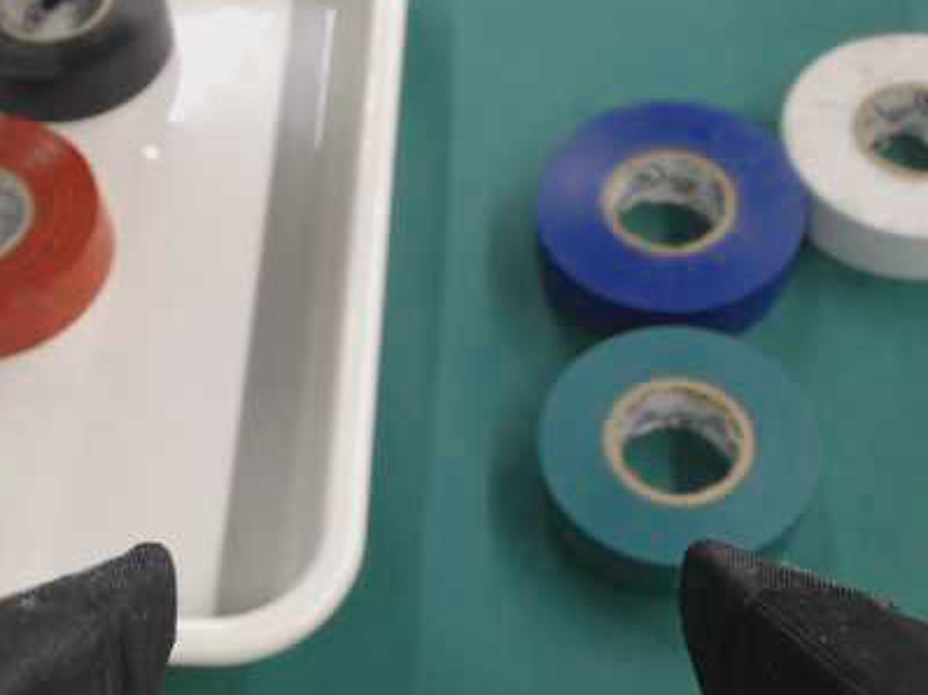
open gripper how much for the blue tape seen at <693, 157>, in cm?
~7.3 centimeters.

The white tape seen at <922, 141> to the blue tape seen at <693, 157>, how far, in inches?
~3.0 inches.

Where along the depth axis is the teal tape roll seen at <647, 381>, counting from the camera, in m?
~0.384 meters.

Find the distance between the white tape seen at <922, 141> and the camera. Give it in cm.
~43.8 centimeters.

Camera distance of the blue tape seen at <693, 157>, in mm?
~418 millimeters.

